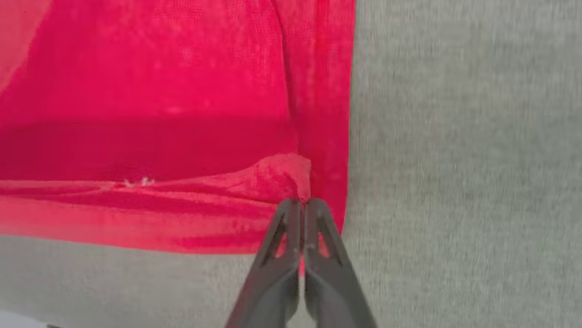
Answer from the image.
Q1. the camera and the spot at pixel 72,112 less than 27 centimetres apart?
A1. yes

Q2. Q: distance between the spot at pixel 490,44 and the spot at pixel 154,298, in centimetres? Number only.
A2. 22.2

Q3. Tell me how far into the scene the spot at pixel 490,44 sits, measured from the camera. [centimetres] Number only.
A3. 14.6

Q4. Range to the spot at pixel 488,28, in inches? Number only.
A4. 5.8

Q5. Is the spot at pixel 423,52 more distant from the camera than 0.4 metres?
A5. no

